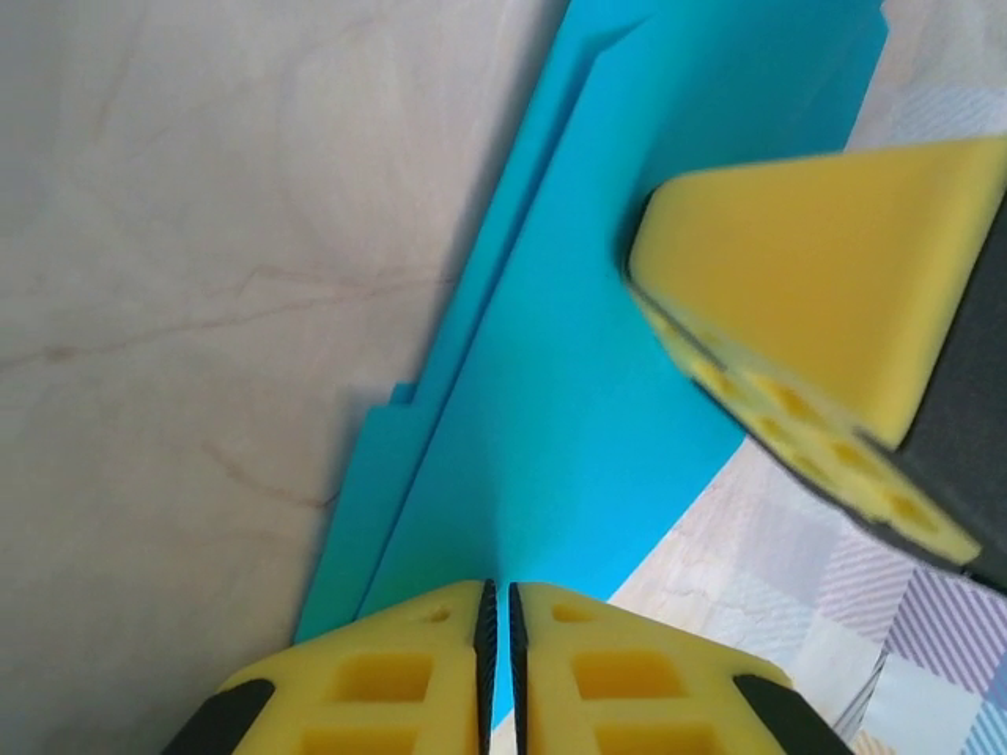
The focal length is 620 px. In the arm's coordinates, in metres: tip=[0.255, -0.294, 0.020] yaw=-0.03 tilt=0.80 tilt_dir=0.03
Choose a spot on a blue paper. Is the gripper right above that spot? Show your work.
Blue paper: at (571, 447)
Spot straight below the gripper: (486, 603)
Offset right in the picture ~ 0.018 m
Offset up in the picture ~ 0.021 m
Picture right, in the arm's axes = (cos(yaw), sin(yaw)) = (cos(-0.03), sin(-0.03)) = (1.000, -0.030)
Picture up, in the arm's axes = (-sin(yaw), cos(yaw)) = (0.030, 1.000)
Move = offset right * picture right + offset up * picture up = 0.018 * (1.000, -0.030) + 0.021 * (0.030, 1.000) = (0.019, 0.020) m
New position = tip + move = (0.255, -0.294) + (0.019, 0.020) = (0.274, -0.274) m
Distance to move = sqrt(0.019**2 + 0.020**2) = 0.028 m
Lined up (within 0.02 m)? 0.028 >= 0.02, so no
